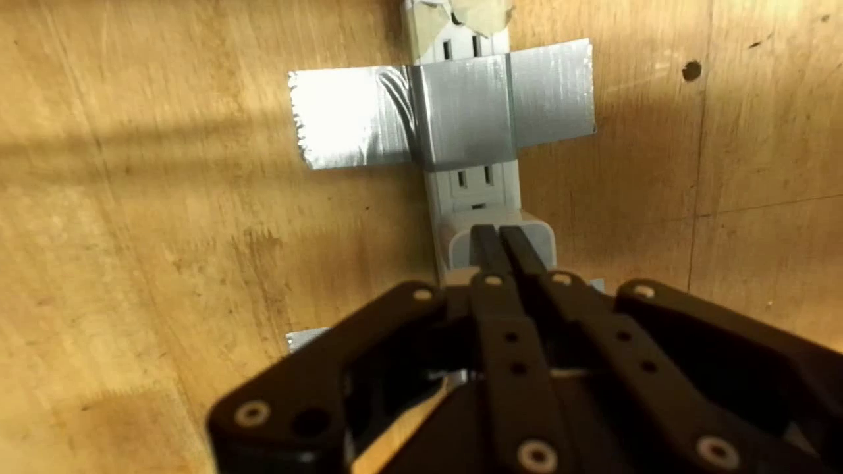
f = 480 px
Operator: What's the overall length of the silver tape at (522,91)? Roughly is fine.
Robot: 15 cm.
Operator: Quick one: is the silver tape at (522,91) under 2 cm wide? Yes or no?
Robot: No.
